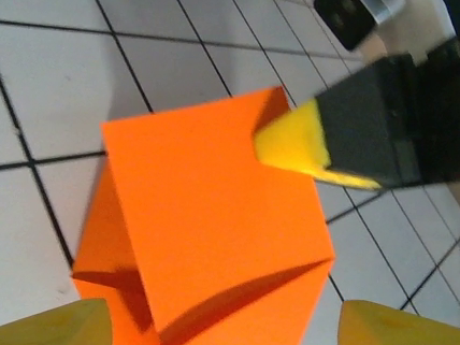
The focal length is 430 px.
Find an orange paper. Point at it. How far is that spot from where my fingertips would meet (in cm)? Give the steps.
Where the fingertips would meet: pixel (223, 320), depth ≈ 9.4 cm
Orange paper: pixel (205, 252), depth ≈ 19.5 cm
Ahead = object depth − fingertip depth = 19.5 − 9.4 = 10.1 cm
Right of the fingertips ≈ -0.7 cm
Down from the fingertips ≈ 0.5 cm
Total distance = √(ahead² + right² + down²) = √(10.1² + (-0.7)² + 0.5²) = 10.1 cm
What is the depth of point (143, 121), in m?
0.20
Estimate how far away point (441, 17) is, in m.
0.21
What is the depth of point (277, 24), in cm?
53.7
